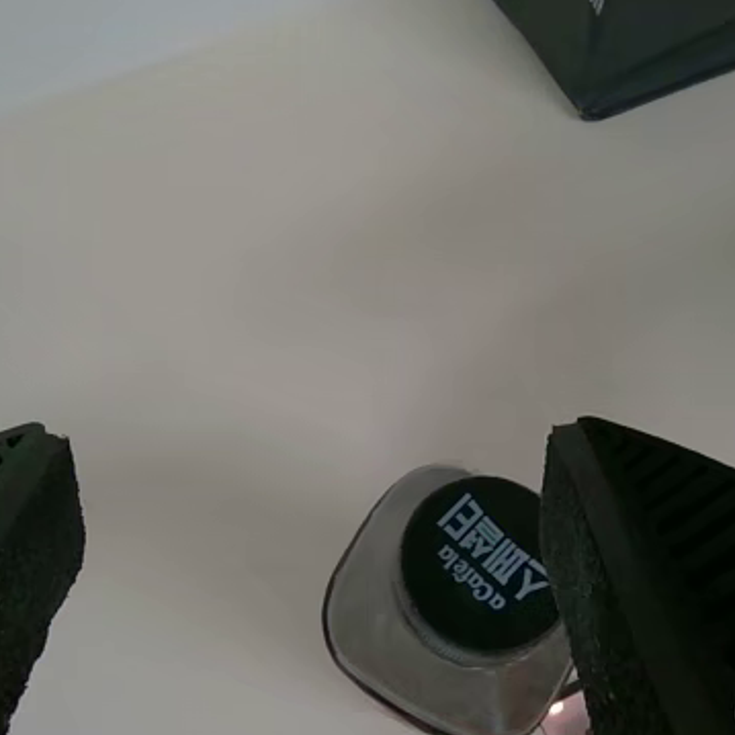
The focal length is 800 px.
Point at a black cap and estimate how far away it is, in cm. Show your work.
Pixel: (471, 559)
Edge pixels: (460, 479), (488, 653)
Size in the image = √((488 - 460)² + (653 - 479)²) = 176 px
Real size ≈ 3.7 cm
Distance from the camera = focal length · real size / size in the image = 800 · 3.7 / 176 = 16.8 cm
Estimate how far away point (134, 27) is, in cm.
41.9
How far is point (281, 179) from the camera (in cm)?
41.2
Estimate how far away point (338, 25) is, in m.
0.45
